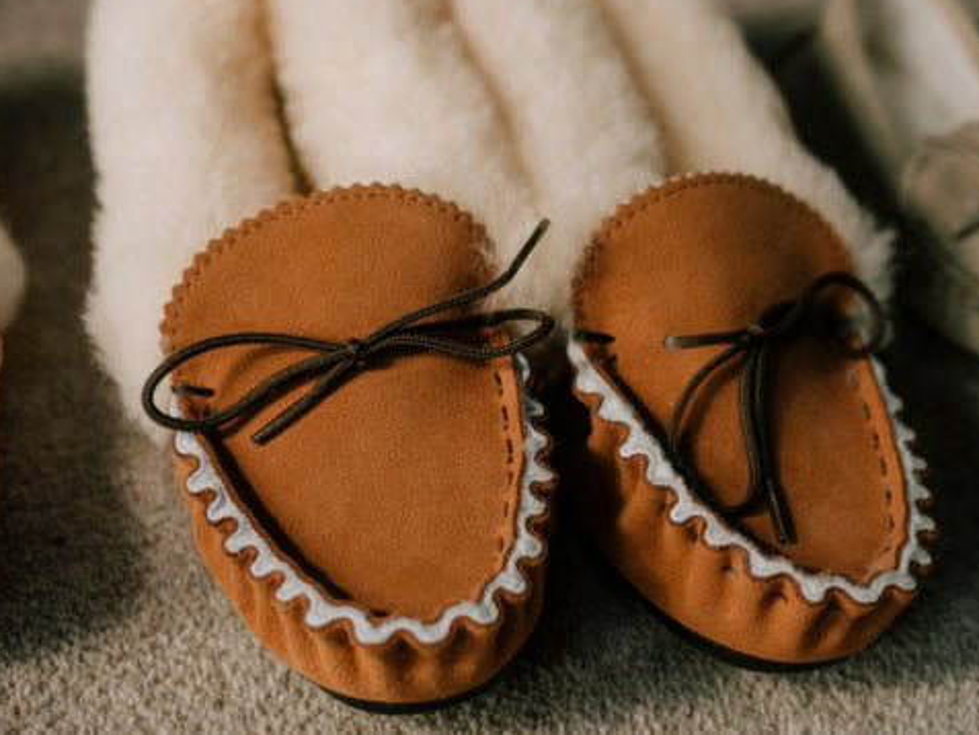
Q1. From the image, estimate how long the shoelace bow seen at [351, 356] really is.
A1. 0.100 m

Q2. how far is the shoelace bow seen at [351, 356] from the white fluffy slipper seen at [694, 282] in real life
A2. 0.093 m

Q3. From the camera, how far is the pair of moccasin slippers seen at [446, 294]?
A3. 0.404 m

